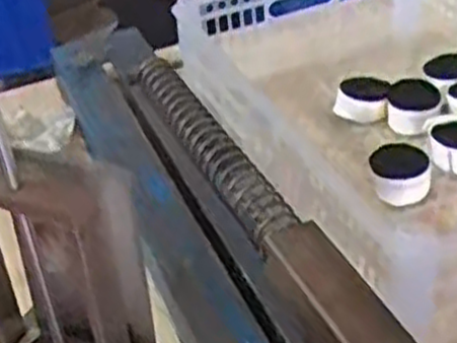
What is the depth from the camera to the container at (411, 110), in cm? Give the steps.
Edges: (415, 78), (415, 135)
Physical span parallel to the image plane ≈ 5.1 cm
Span in the image = 135 − 78 = 57 px
Focal length ≈ 800 px
Distance = focal length × physical span ÷ span in the image = 800 × 5.1 ÷ 57 = 71.6 cm
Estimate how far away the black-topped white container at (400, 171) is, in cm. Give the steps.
Edges: (400, 142), (400, 207)
Physical span parallel to the image plane ≈ 5.2 cm
Span in the image = 207 − 142 = 65 px
Distance = focal length × physical span ÷ span in the image = 800 × 5.2 ÷ 65 = 64.0 cm
